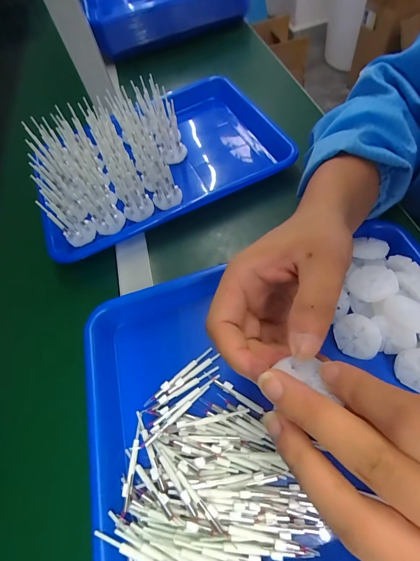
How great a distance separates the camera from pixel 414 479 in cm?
11.0

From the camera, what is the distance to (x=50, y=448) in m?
0.72

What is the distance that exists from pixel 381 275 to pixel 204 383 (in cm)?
18.3

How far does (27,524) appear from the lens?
1.996ft

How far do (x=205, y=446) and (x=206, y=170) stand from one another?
33.2 centimetres

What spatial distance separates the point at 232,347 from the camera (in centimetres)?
17.3

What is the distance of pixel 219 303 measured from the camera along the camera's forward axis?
184 mm

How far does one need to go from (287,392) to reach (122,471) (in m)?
0.18

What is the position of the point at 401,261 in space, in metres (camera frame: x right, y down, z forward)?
(0.169, -0.017, 0.256)

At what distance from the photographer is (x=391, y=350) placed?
0.24 m

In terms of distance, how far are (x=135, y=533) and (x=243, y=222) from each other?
0.31 metres

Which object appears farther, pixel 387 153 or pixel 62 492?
pixel 62 492

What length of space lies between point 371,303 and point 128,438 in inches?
9.43

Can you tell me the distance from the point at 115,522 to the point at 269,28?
1.63m

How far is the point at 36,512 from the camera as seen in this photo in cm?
63.0

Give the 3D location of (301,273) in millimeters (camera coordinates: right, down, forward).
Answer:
(54, -4, 170)

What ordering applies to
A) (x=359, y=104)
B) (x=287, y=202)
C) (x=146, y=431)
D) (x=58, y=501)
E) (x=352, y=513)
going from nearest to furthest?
(x=352, y=513), (x=146, y=431), (x=359, y=104), (x=287, y=202), (x=58, y=501)

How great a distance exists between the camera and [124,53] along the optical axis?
596 millimetres

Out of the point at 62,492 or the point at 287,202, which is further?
the point at 62,492

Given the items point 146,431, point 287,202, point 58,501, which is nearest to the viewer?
point 146,431

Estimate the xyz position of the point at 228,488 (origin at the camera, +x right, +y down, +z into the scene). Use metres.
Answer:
(0.014, 0.154, 0.215)

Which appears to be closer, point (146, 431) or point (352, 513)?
point (352, 513)

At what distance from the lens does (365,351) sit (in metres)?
0.24
